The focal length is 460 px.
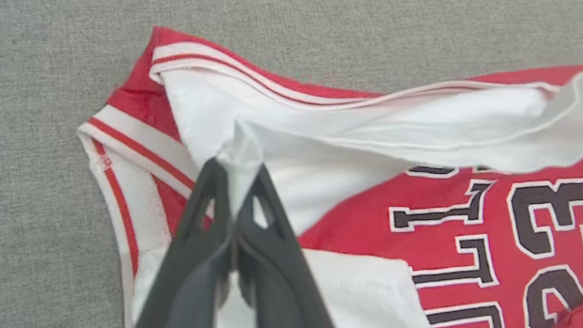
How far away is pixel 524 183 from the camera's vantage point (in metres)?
0.283

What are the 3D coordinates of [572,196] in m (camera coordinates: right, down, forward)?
(0.164, 0.019, 0.297)

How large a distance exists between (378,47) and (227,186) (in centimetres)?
19.7

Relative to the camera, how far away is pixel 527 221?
0.914 feet

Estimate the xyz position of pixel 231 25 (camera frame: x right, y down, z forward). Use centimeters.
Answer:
(-3.1, -7.1, 23.1)

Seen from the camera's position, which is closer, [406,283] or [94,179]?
[94,179]

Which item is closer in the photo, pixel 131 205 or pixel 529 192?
pixel 131 205

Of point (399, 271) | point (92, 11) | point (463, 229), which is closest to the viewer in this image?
point (92, 11)

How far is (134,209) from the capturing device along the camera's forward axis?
190 mm

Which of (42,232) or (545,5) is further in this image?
(545,5)

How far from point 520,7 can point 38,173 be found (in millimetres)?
320

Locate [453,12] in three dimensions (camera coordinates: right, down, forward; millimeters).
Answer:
(100, -95, 300)

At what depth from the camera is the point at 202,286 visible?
0.072 metres

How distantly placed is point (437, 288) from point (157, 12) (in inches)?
7.72

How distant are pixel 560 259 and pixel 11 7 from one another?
1.047ft

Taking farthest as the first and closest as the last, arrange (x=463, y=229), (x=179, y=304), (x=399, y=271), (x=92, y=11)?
(x=463, y=229)
(x=399, y=271)
(x=92, y=11)
(x=179, y=304)

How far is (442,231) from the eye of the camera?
25.2 centimetres

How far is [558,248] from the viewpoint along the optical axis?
28.5cm

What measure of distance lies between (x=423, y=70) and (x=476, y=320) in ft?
0.448

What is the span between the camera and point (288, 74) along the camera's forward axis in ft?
0.777

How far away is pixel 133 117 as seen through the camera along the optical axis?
194 mm

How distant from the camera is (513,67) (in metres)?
0.308

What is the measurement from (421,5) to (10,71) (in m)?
0.235
